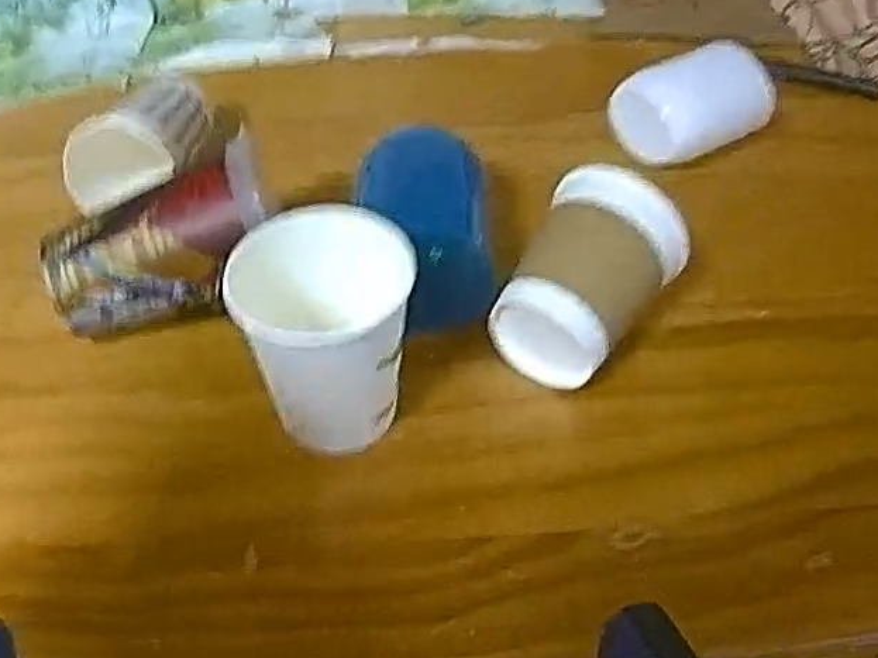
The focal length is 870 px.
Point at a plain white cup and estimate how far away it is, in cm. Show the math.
Location: (316, 286)
Edges: (295, 440), (330, 205)
Span in pixels = sqrt((330 - 295)^2 + (440 - 205)^2) = 238 px
True span: about 10.1 cm
Depth = focal length * true span / span in pixels = 870 * 10.1 / 238 = 36.9 cm
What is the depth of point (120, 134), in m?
0.451
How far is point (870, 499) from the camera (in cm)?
32.6
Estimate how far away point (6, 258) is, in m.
0.494
